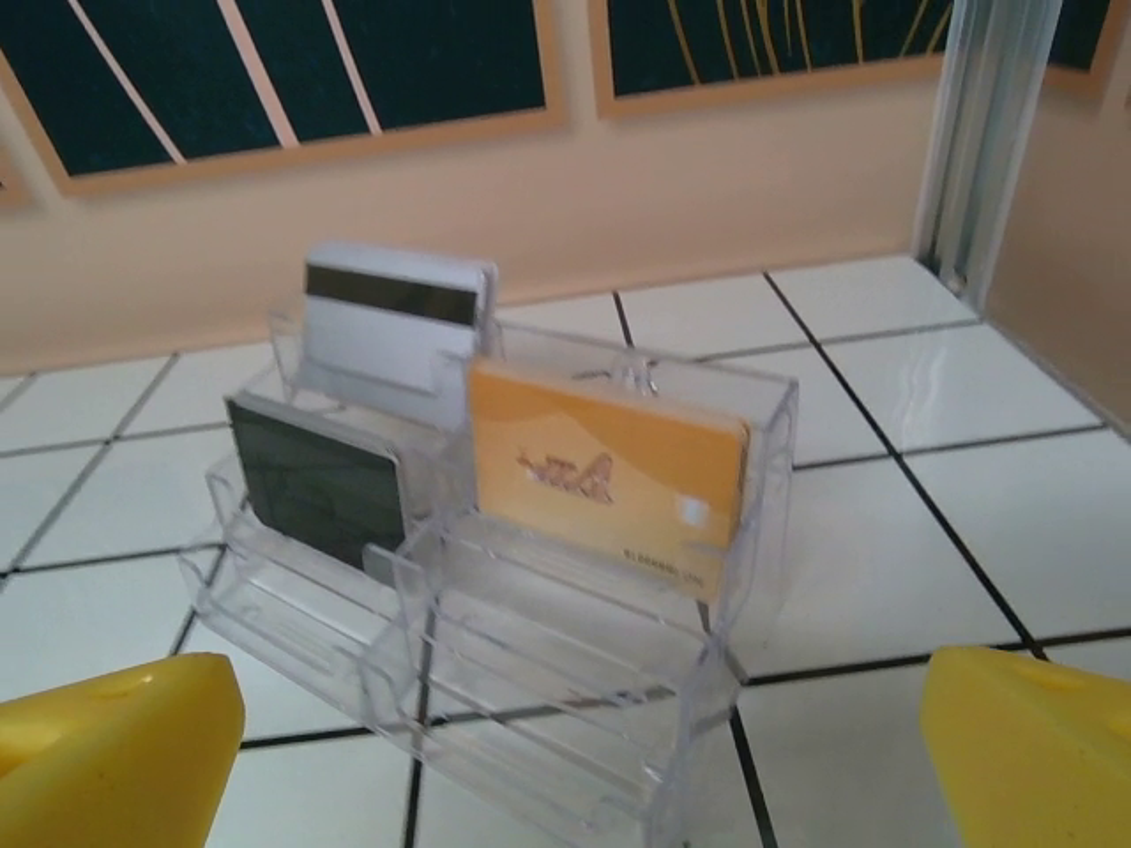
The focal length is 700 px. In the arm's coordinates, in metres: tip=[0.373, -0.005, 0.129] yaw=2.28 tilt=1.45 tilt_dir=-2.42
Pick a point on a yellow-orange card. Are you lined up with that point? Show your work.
Yellow-orange card: at (610, 467)
Where the gripper would land, going straight down: below the image
Gap right in the image ≈ 0.006 m
Gap up in the image ≈ 0.102 m
Image right, in the arm's axes = (cos(yaw), sin(yaw)) = (cos(2.28), sin(2.28)) = (-0.651, 0.759)
Image up, in the arm's axes = (-sin(yaw), cos(yaw)) = (-0.759, -0.651)
Move = gap right · image right + gap up · image up = 0.006 · (-0.651, 0.759) + 0.102 · (-0.759, -0.651) = (-0.081, -0.062) m
New position = tip + move = (0.373, -0.005) + (-0.081, -0.062) = (0.292, -0.067) m
Distance to move = √((-0.081)² + (-0.062)²) = 0.102 m
Lined up (within 0.02 m)? 0.102 ≥ 0.02, so no
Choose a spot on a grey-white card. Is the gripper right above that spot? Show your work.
Grey-white card: at (393, 318)
Where the gripper would land, going straight down: below the image
Gap right in the image ≈ -0.066 m
Gap up in the image ≈ 0.173 m
Image right, in the arm's axes = (cos(yaw), sin(yaw)) = (cos(2.28), sin(2.28)) = (-0.651, 0.759)
Image up, in the arm's axes = (-sin(yaw), cos(yaw)) = (-0.759, -0.651)
Move = gap right · image right + gap up · image up = -0.066 · (-0.651, 0.759) + 0.173 · (-0.759, -0.651) = (-0.088, -0.163) m
New position = tip + move = (0.373, -0.005) + (-0.088, -0.163) = (0.285, -0.168) m
Distance to move = √((-0.088)² + (-0.163)²) = 0.185 m
Lined up (within 0.02 m)? 0.185 ≥ 0.02, so no
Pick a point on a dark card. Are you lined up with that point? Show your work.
Dark card: at (320, 474)
Where the gripper would land, going straight down: below the image
Gap right in the image ≈ -0.094 m
Gap up in the image ≈ 0.133 m
Image right, in the arm's axes = (cos(yaw), sin(yaw)) = (cos(2.28), sin(2.28)) = (-0.651, 0.759)
Image up, in the arm's axes = (-sin(yaw), cos(yaw)) = (-0.759, -0.651)
Move = gap right · image right + gap up · image up = -0.094 · (-0.651, 0.759) + 0.133 · (-0.759, -0.651) = (-0.040, -0.158) m
New position = tip + move = (0.373, -0.005) + (-0.040, -0.158) = (0.333, -0.163) m
Distance to move = √((-0.040)² + (-0.158)²) = 0.163 m
Lined up (within 0.02 m)? 0.163 ≥ 0.02, so no
